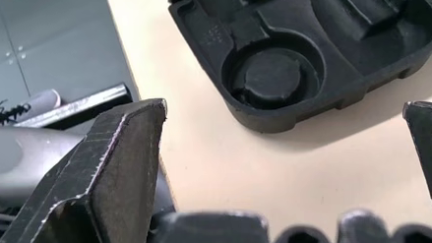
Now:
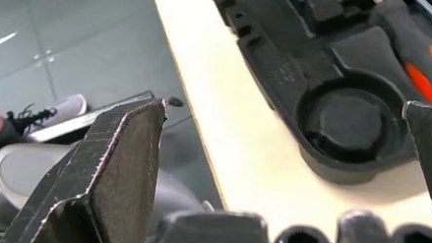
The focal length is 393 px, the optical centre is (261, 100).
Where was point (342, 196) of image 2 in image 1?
[266, 144]
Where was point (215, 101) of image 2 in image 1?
[153, 67]
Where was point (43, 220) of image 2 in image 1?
on the gripper
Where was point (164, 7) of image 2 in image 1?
out of view
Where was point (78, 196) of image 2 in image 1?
on the gripper
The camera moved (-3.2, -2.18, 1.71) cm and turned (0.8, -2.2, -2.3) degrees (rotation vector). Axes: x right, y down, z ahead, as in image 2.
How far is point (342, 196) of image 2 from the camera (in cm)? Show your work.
Same point in image 1: (266, 144)
Lens distortion: small
With the camera's turn undone = (266, 144) rotated by (-0.8, 2.2, 2.3) degrees = (279, 150)
Disparity in x = 279 - 342 = -63 px
Pixels from centre = 279 - 261 = 18 px
Depth = (focal length * move right - pixels from centre * move ahead) / disparity = (393 * (-3.2) - 18 * 1.71) / (-63) = (-1257.6 - 30.78) / (-63) = -1288.38 / (-63) = 20.5 cm
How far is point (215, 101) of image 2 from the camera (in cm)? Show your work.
Same point in image 1: (153, 67)
Lens distortion: small
With the camera's turn undone = (153, 67) rotated by (-0.8, 2.2, 2.3) degrees = (170, 69)
Disparity in x = 170 - 215 = -45 px
Pixels from centre = 170 - 261 = -91 px
Depth = (focal length * move right - pixels from centre * move ahead) / disparity = (393 * (-3.2) - (-91) * 1.71) / (-45) = (-1257.6 - (-155.61)) / (-45) = -1101.99 / (-45) = 24.5 cm
